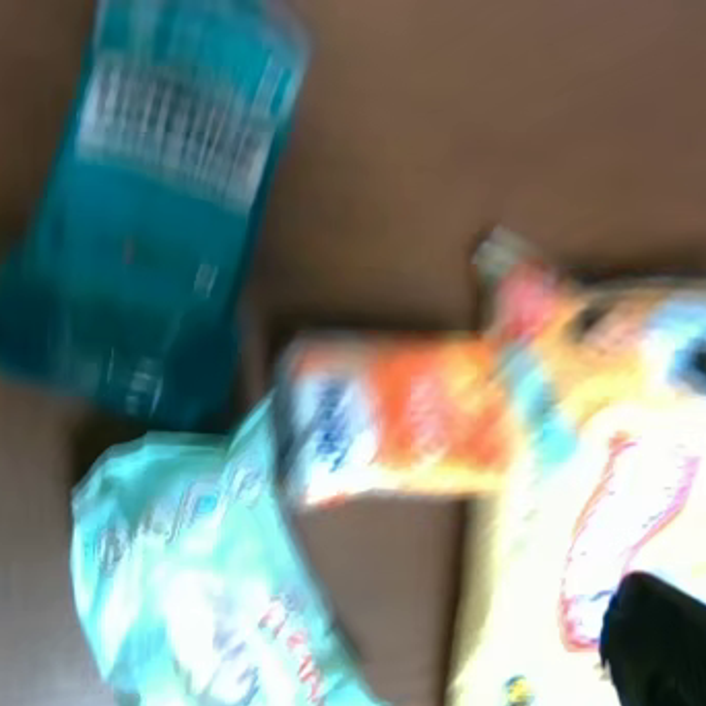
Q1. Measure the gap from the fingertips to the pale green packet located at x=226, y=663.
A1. Roughly 0.111 m

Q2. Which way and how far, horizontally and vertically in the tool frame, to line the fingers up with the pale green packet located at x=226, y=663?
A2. 0.016 m left, 0.089 m down

